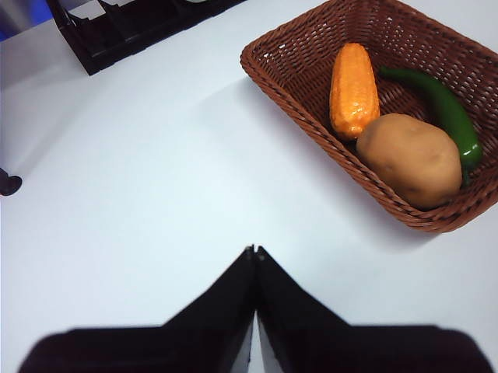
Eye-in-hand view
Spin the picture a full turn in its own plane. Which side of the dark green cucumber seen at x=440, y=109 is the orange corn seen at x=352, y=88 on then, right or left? Left
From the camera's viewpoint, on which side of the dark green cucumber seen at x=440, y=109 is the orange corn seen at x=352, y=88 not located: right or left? Right
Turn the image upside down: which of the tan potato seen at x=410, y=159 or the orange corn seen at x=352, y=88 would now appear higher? The tan potato
